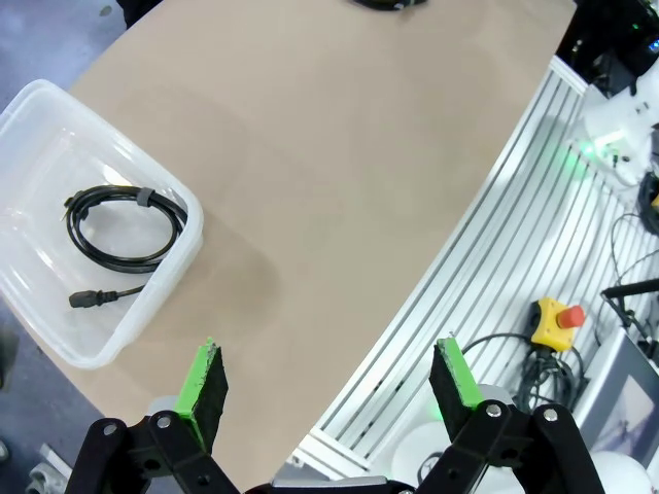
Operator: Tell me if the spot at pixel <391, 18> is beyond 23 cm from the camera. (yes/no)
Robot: yes
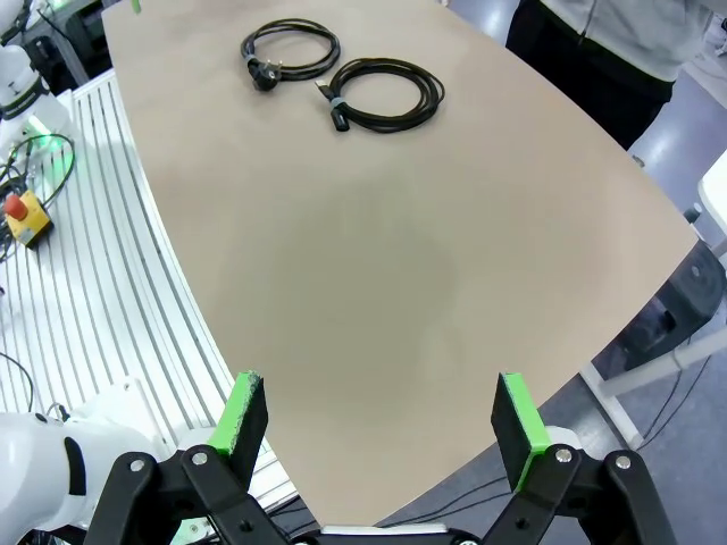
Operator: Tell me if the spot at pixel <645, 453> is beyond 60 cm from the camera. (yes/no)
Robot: yes
